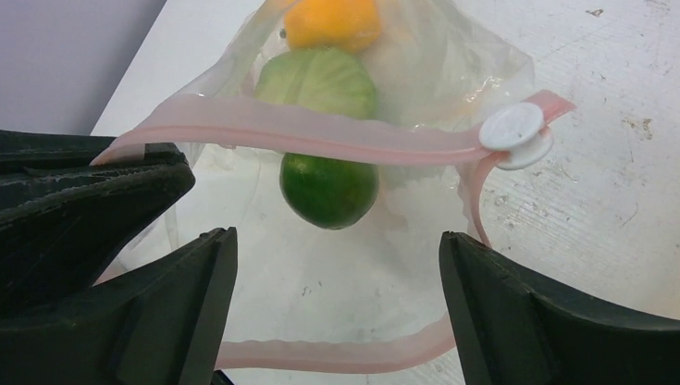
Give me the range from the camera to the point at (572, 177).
11.2 in
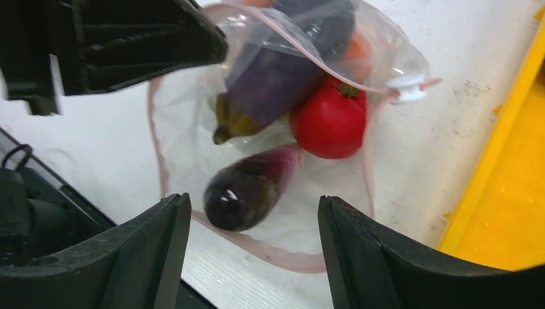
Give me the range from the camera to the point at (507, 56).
14.6 in
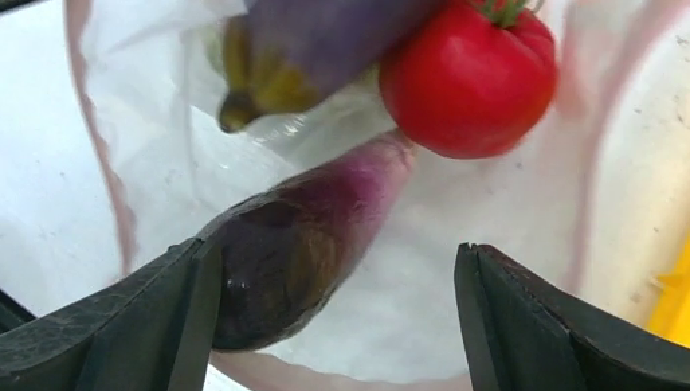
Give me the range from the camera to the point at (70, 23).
14.2 in
